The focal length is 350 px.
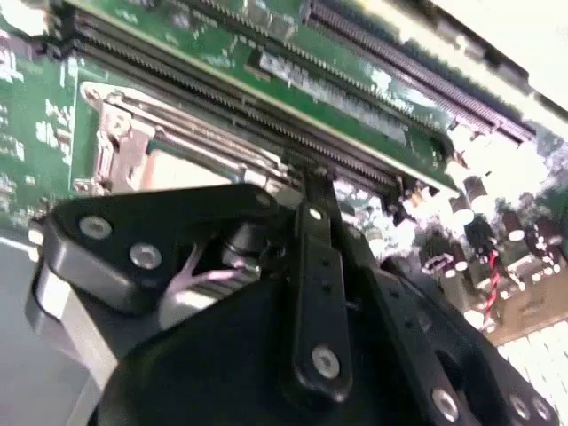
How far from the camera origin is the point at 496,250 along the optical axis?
0.152 meters

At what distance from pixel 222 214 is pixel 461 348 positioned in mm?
74

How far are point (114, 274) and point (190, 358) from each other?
23mm

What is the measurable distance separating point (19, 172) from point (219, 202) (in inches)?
5.22

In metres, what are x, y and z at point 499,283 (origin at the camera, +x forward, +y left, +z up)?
(0.171, -0.106, -0.036)

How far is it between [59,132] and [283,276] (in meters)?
0.125

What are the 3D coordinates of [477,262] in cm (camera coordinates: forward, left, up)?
(17.8, -10.0, -2.6)

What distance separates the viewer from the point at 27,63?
0.426 feet

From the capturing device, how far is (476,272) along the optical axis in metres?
0.177

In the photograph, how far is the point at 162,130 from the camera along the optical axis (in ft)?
0.457

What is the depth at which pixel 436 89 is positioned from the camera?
0.111m

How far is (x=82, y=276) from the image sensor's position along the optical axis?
0.228 feet

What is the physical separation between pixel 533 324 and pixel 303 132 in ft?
0.445

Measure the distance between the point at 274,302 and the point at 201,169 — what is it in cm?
8.5

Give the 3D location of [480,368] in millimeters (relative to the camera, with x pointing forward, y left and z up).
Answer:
(85, -48, -39)

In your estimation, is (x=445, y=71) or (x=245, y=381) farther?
(x=445, y=71)

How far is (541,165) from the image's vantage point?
0.139m

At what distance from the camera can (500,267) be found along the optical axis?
0.518 ft

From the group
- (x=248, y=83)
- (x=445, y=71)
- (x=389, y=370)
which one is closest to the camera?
(x=389, y=370)

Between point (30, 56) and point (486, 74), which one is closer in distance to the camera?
point (486, 74)

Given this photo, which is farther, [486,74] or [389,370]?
[389,370]

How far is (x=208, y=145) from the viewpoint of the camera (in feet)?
0.471

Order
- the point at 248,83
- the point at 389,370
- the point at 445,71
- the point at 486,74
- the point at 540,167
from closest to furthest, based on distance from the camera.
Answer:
the point at 486,74 → the point at 389,370 → the point at 248,83 → the point at 445,71 → the point at 540,167
